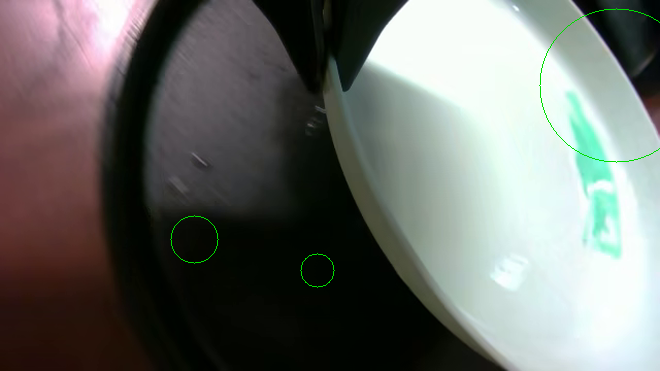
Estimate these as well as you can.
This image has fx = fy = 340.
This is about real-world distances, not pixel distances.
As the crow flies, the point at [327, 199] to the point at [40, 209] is 13 centimeters.
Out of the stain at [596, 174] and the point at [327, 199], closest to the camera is the stain at [596, 174].
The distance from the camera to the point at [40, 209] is 14 centimeters.
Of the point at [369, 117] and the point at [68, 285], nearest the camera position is the point at [369, 117].
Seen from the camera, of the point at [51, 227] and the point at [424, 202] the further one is the point at [51, 227].
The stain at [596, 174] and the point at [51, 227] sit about 23 centimeters from each other.
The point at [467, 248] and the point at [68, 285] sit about 16 centimeters from each other.
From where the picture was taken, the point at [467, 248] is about 11 centimeters away.
